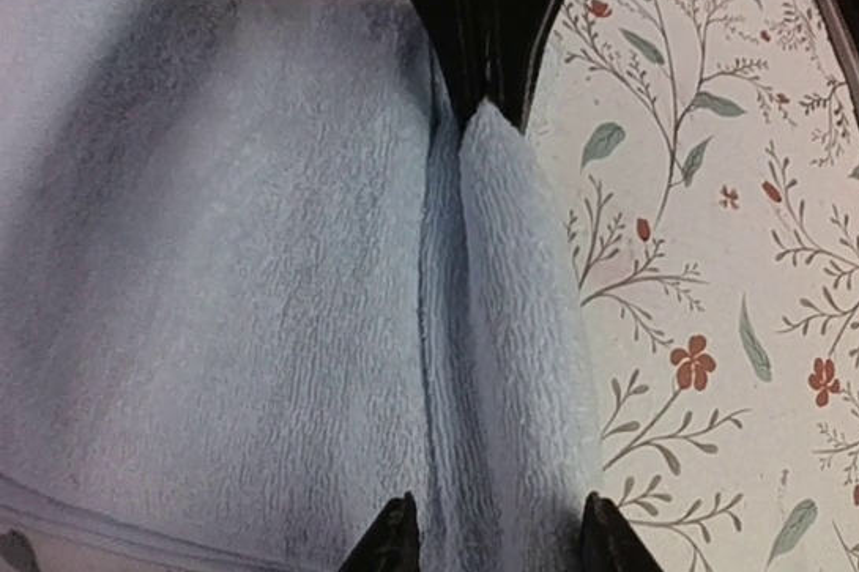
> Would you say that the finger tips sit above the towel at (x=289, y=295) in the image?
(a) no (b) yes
(a)
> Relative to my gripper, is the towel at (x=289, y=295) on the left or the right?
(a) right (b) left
(b)
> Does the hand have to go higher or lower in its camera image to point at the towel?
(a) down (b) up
(b)
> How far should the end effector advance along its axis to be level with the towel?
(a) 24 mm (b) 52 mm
(b)
